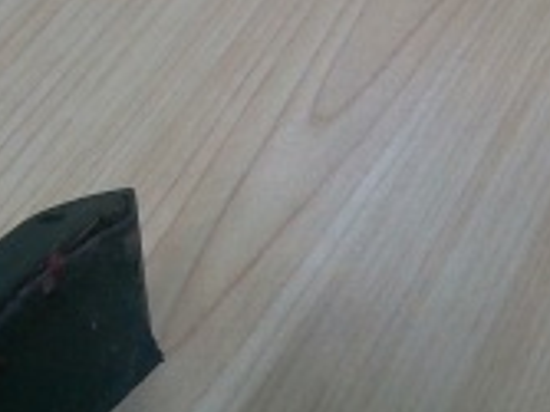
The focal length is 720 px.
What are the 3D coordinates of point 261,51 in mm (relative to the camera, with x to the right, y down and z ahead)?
(-2, -32, 153)

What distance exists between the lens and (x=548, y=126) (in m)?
0.12

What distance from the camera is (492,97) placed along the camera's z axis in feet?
0.43

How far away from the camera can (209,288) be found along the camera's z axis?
127 mm

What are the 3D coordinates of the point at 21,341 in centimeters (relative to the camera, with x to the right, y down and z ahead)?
(-2.3, 1.3, 7.3)

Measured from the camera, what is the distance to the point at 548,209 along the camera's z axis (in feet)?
0.38

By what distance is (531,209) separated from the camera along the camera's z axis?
0.386ft

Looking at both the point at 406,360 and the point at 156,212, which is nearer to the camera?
the point at 406,360

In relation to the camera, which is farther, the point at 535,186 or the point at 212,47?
the point at 212,47

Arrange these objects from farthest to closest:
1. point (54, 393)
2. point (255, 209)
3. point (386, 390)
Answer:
point (255, 209) → point (386, 390) → point (54, 393)

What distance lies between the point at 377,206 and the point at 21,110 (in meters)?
0.08

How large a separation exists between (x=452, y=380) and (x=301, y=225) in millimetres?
39

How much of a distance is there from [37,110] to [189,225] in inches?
1.89

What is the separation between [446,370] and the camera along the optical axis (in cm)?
10.8

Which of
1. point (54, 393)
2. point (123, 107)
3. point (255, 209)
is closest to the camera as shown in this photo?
point (54, 393)

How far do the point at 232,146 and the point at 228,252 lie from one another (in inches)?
0.91

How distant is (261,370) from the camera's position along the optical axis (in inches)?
4.59

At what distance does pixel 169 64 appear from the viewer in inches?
6.19

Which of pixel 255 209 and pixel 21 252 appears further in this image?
pixel 255 209

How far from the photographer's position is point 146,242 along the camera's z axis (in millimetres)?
136

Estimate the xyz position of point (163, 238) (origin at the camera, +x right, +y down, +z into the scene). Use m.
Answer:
(-0.019, 0.006, 0.135)
